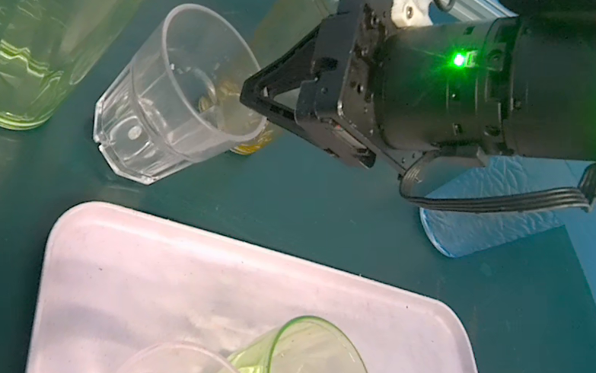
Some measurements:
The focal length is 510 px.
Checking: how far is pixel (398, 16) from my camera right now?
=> about 25.9 cm
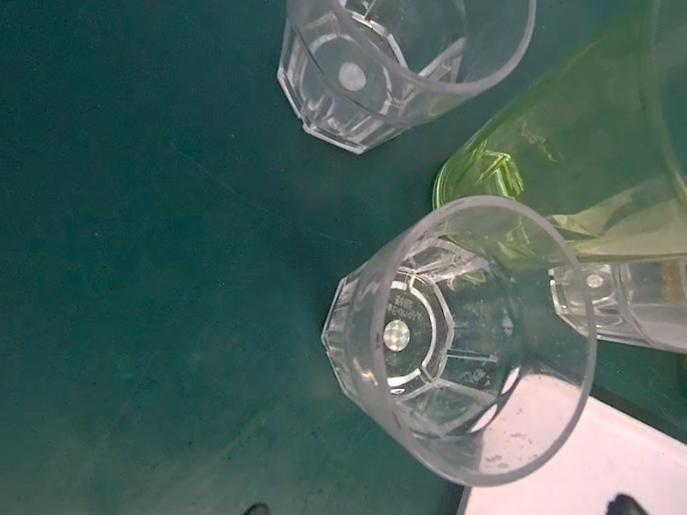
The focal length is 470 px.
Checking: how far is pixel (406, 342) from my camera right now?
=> about 22.2 cm
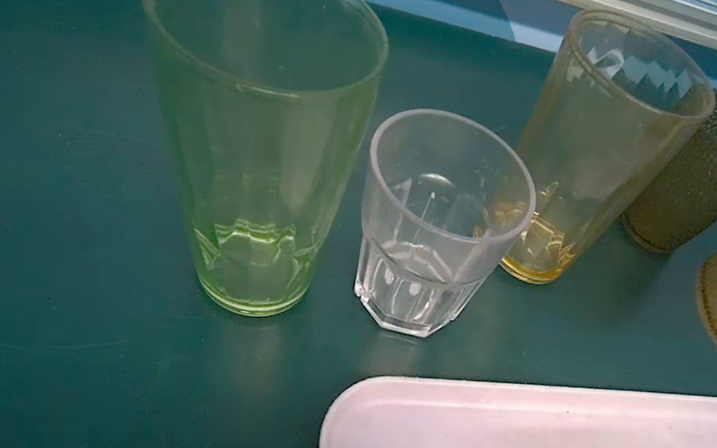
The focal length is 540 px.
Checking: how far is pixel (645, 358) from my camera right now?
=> about 31.4 cm
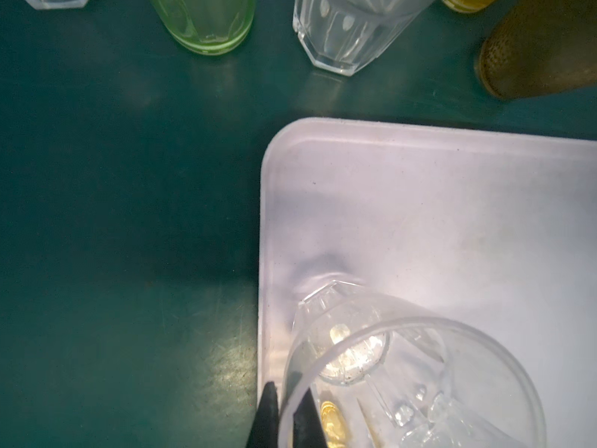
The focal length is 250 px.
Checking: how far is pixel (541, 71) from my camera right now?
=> about 15.2 cm
